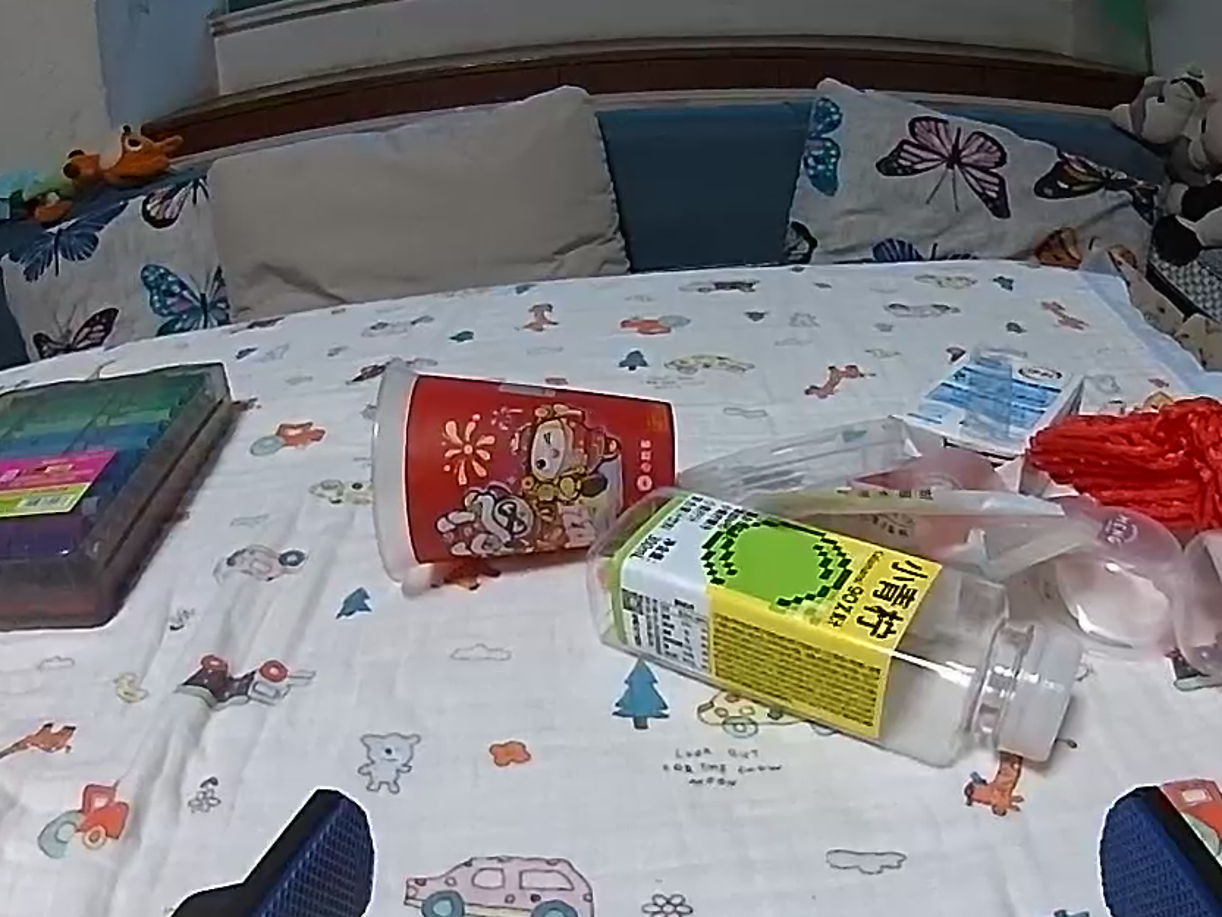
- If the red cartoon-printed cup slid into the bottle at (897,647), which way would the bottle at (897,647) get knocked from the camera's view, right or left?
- Right
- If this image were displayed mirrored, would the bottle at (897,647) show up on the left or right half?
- Left
